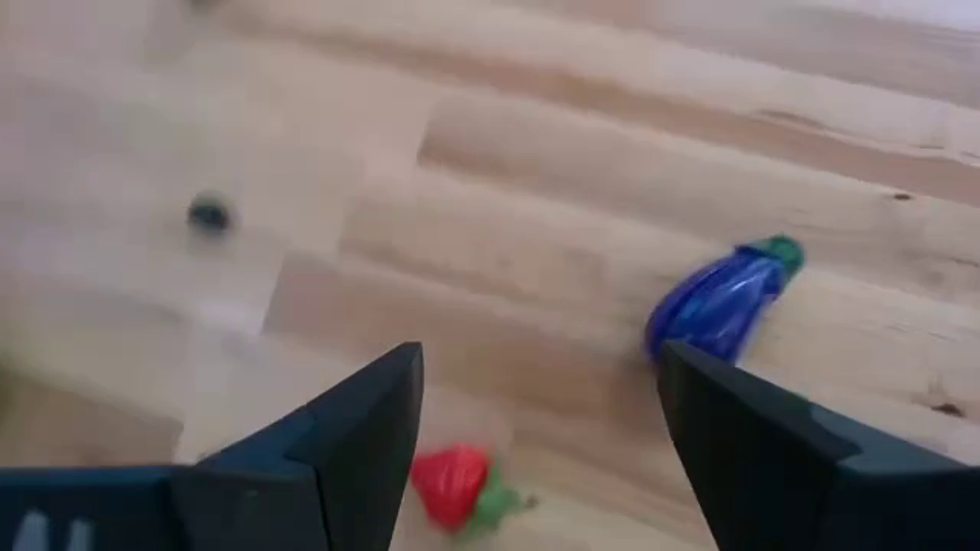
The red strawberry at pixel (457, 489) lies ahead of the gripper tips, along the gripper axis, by 0.04 meters.
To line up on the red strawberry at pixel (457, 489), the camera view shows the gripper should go down.
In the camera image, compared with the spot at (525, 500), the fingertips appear higher.
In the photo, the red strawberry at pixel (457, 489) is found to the left of the gripper.
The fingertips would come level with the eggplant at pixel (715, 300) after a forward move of 0.07 meters.
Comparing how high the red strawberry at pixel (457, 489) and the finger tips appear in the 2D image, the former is lower.
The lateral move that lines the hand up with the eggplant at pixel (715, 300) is 0.07 meters right.
